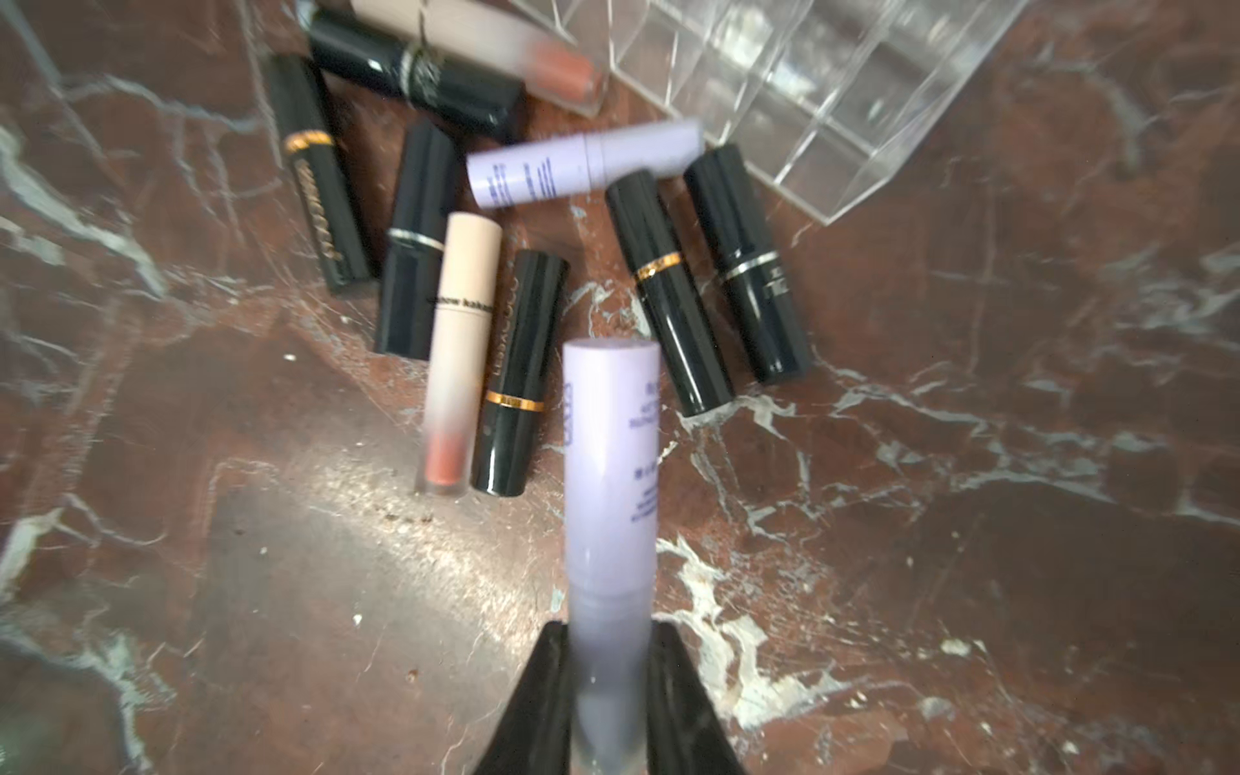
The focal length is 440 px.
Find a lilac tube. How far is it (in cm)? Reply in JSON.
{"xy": [609, 367], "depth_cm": 6.9}
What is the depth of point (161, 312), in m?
0.17
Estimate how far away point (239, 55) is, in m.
0.17
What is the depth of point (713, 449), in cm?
16.2
